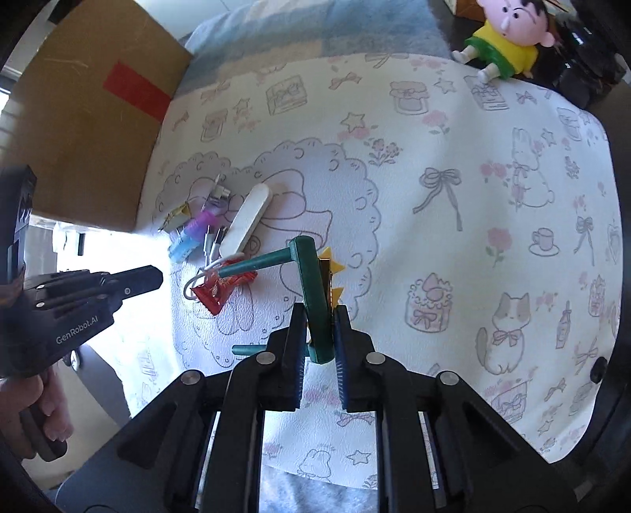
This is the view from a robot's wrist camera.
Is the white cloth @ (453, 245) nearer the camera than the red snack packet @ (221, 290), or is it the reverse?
white cloth
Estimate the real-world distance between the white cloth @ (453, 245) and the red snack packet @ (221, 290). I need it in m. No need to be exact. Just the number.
0.17
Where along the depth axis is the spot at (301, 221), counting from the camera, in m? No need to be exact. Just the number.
0.17
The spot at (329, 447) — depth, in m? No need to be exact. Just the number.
0.15
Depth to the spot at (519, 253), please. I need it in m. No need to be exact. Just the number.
0.13
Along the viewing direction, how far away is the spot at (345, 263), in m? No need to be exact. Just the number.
0.16
